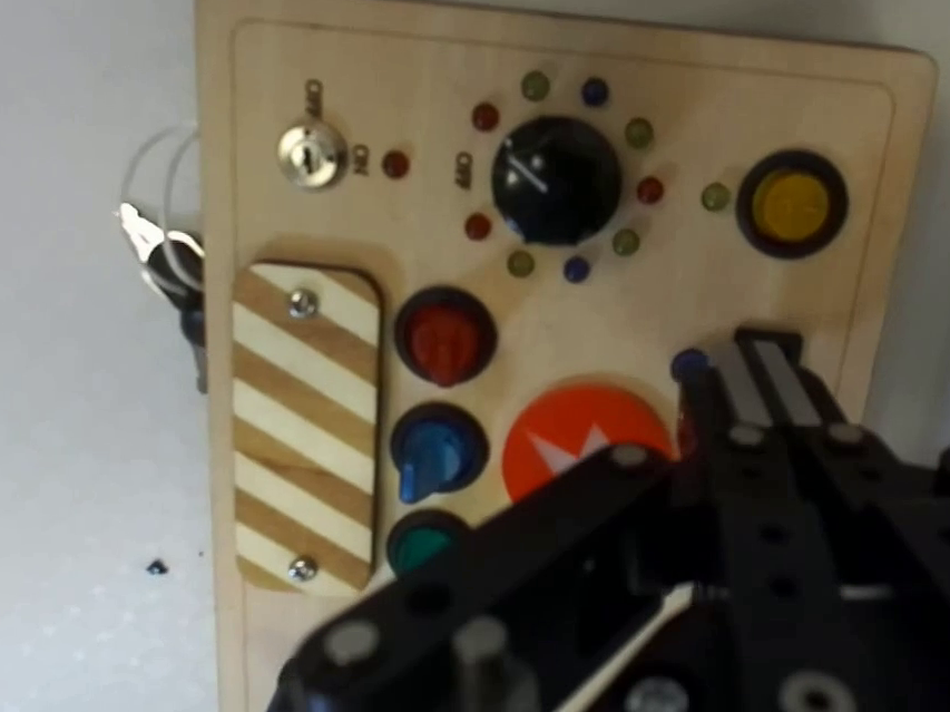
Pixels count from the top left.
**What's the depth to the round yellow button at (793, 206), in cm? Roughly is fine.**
It's roughly 17 cm from the lens.

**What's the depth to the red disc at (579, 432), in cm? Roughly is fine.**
It's roughly 19 cm from the lens.

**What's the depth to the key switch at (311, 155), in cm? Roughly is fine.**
It's roughly 17 cm from the lens.

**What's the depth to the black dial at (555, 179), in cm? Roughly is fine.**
It's roughly 16 cm from the lens.

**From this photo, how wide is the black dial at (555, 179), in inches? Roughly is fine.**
Somewhere near 1 in.

